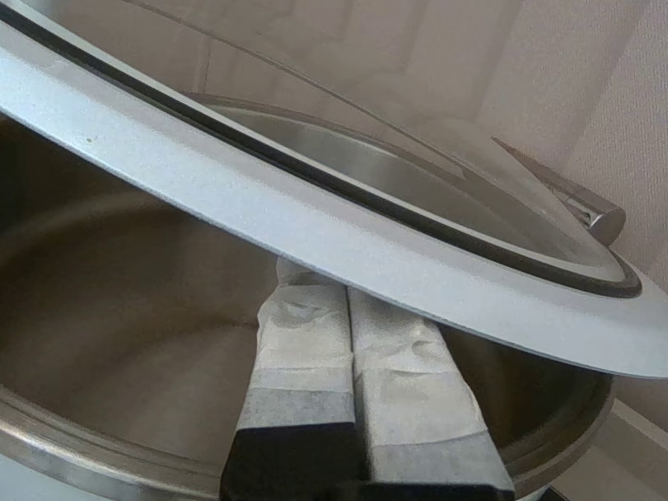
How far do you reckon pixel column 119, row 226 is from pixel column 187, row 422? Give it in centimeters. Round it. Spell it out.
fourteen centimetres

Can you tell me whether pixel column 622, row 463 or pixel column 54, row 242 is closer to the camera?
pixel column 54, row 242

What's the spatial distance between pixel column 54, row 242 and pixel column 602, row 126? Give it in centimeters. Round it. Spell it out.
thirty-four centimetres

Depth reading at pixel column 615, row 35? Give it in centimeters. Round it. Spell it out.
thirty-four centimetres

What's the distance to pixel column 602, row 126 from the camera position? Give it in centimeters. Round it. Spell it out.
thirty-five centimetres

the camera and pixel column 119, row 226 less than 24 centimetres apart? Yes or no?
no

